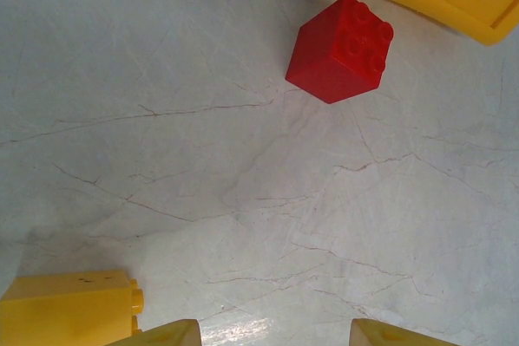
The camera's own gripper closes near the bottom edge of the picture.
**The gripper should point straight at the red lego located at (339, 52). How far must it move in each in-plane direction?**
Roughly 3.0 cm to the right and 6.9 cm up.

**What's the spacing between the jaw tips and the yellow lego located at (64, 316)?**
The yellow lego located at (64, 316) is 7.1 cm away.

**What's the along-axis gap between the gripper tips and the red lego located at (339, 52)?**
9.8 cm or so.

